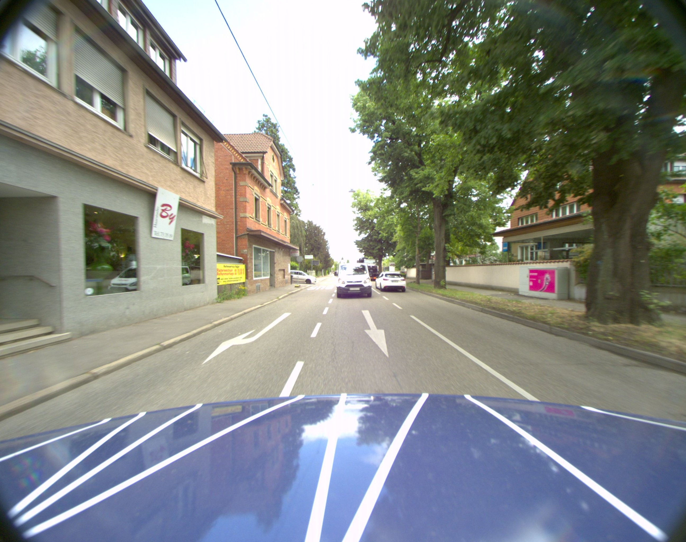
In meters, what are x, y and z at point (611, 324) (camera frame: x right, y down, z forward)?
(5.85, 1.10, 5.27)

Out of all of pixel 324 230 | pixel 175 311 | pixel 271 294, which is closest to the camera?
pixel 175 311

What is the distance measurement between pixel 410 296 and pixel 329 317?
802cm

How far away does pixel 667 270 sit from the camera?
25.4ft

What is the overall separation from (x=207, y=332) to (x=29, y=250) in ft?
12.2

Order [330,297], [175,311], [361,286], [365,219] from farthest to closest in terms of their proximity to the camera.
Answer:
1. [365,219]
2. [330,297]
3. [361,286]
4. [175,311]

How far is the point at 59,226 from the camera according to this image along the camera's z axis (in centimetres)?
490

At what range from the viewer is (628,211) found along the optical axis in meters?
4.94

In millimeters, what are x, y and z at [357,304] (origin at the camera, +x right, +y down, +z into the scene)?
(625, 1469, 11420)

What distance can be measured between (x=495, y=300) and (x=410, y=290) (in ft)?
25.6

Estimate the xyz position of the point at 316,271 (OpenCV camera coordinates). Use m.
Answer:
(-5.48, -0.33, 47.01)

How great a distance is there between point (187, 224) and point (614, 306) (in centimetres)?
1244

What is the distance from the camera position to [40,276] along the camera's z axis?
4804 millimetres

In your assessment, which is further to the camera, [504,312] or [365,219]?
[365,219]

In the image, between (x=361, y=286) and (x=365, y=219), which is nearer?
(x=361, y=286)

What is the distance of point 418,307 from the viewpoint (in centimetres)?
1058

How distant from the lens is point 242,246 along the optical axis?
46.5ft

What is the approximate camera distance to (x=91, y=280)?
5.81m

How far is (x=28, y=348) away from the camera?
176 inches

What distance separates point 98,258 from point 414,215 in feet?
70.9

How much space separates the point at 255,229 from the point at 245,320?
8529 mm

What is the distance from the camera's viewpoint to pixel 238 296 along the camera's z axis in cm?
1307

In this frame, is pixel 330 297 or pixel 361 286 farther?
pixel 330 297
